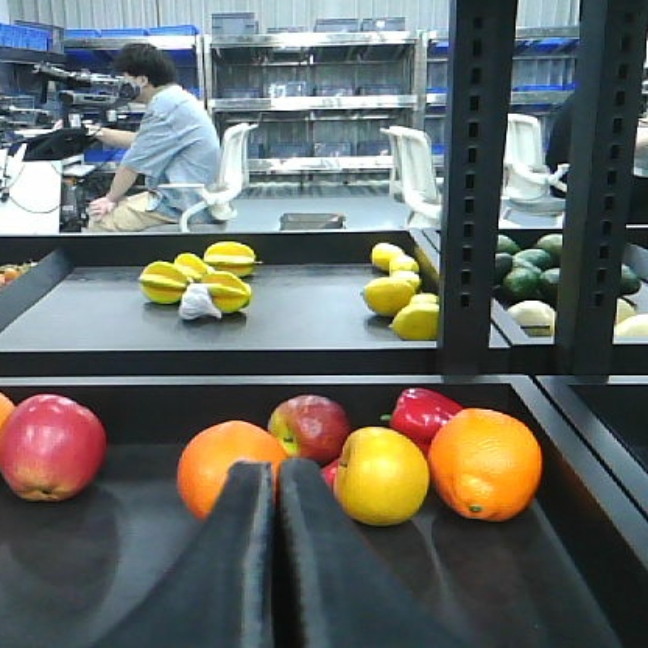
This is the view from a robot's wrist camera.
<question>Where in 3D space is the red pepper, relative to the camera? Use the camera axes x right, y down, z forward and give the answer in cm.</question>
<answer>14.5, 7.9, 74.4</answer>
<question>Report the vector from the camera to the apple as three numbers in cm, with axes x right, y down, z forward.</question>
<answer>-19.4, 10.0, 67.8</answer>
